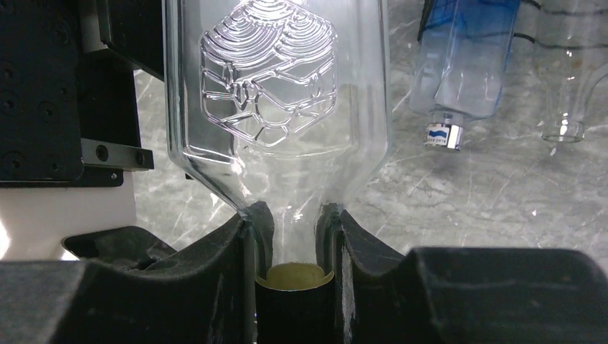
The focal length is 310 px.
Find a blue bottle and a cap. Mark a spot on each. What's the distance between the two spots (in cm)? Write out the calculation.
Blue bottle: pixel (467, 35), depth ~ 26.5 cm
Cap: pixel (444, 134), depth ~ 27.6 cm
Difference in the image plane ~ 8.6 cm
Depth difference = 27.6 - 26.5 = 1.1 cm
Straight-line distance = sqrt(difference in the image plane**2 + depth difference**2) = sqrt(8.6**2 + 1.1**2) = 8.7 cm
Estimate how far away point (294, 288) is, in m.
0.108
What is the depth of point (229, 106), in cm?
13.1
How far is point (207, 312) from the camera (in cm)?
6.7
